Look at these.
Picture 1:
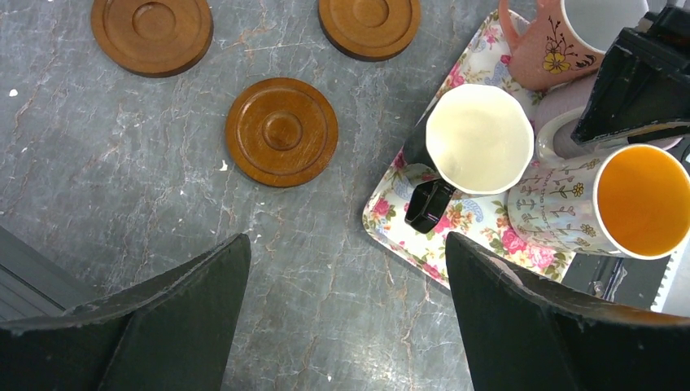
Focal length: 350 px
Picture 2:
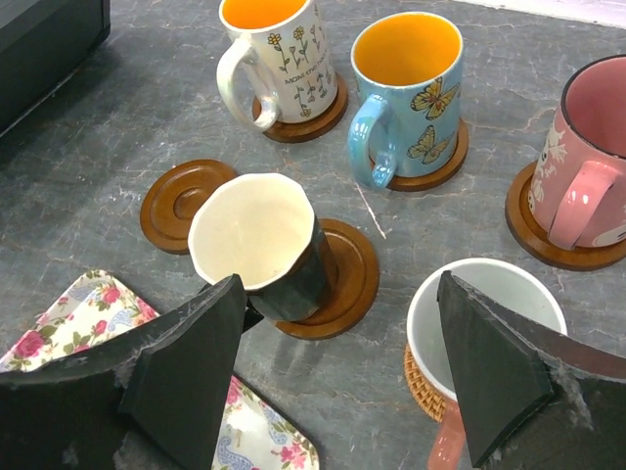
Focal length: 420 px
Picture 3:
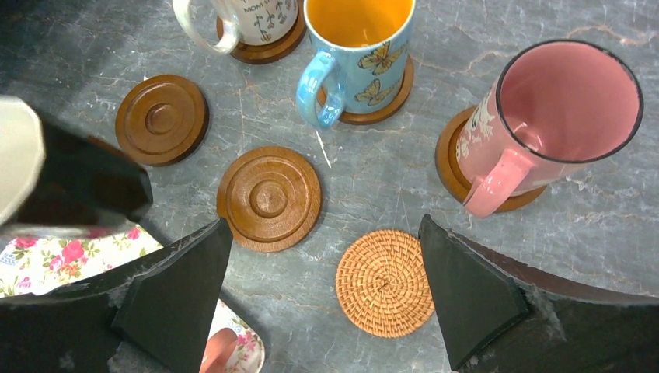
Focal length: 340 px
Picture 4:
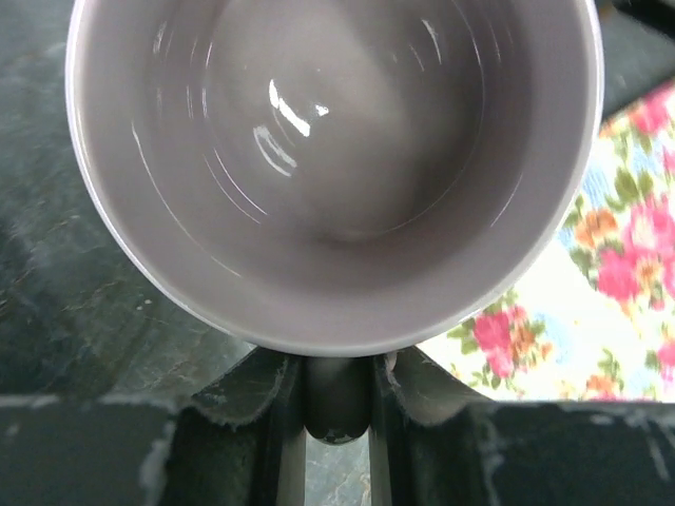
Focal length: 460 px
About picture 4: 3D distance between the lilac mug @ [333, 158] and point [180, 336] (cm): 21.8
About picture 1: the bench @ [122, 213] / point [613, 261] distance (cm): 51.1
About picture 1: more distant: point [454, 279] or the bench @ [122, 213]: bench @ [122, 213]
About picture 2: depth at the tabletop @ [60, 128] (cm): 57.1
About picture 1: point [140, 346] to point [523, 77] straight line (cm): 41.2
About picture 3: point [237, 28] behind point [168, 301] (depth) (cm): 26.3
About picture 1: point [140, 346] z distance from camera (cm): 7.1
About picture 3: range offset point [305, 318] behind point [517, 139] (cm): 11.2
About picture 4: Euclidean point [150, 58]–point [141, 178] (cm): 2.6
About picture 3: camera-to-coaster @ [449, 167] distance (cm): 32.7
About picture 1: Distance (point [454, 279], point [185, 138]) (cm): 30.1
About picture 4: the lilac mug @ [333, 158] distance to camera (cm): 12.2
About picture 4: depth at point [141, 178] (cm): 9.4
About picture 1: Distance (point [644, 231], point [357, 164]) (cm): 25.3
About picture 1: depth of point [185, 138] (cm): 34.1
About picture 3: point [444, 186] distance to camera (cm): 33.6
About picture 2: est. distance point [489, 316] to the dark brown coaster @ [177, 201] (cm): 40.1
